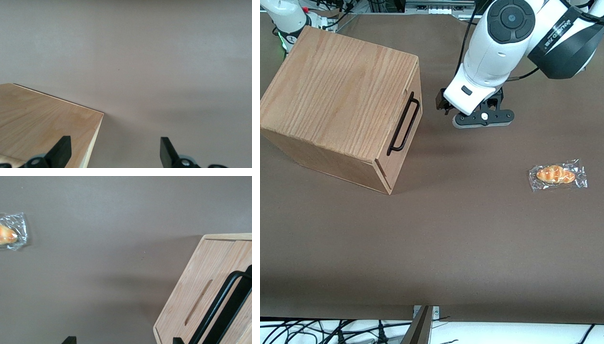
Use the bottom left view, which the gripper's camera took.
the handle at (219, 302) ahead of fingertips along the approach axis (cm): 8.6
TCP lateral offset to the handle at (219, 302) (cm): right 14.1
